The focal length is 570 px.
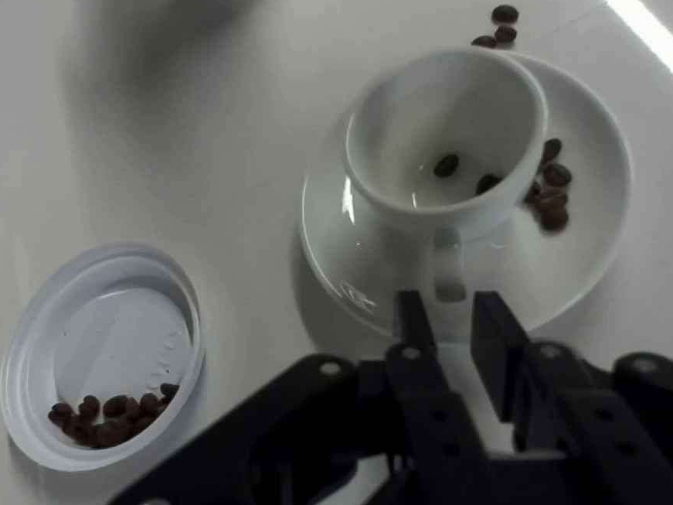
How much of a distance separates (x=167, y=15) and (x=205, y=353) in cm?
20.8

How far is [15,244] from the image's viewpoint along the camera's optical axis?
0.298 metres

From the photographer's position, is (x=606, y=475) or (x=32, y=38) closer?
(x=606, y=475)

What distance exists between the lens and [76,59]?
34.1 cm

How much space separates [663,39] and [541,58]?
46 mm

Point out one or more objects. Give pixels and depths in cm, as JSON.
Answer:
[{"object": "white tea cup", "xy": [466, 93], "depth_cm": 18.7}, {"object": "white lid-like dish", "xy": [103, 356], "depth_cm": 24.9}]

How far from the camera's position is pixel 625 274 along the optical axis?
0.194 m

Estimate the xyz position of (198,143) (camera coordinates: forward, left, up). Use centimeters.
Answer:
(28.4, 6.9, 5.4)

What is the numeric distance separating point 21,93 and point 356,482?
11.90 inches

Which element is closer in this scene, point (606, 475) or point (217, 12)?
point (606, 475)

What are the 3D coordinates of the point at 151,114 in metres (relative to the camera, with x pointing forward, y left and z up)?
(0.303, 0.098, 0.073)

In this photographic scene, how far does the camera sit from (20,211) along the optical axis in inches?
12.03

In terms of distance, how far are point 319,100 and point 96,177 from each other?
0.408ft

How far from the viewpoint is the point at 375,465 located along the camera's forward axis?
0.642 ft

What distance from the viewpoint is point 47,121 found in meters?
0.327

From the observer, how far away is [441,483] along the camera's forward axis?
79 millimetres

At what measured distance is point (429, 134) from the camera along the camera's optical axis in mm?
200

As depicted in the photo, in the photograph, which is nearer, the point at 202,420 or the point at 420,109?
the point at 420,109
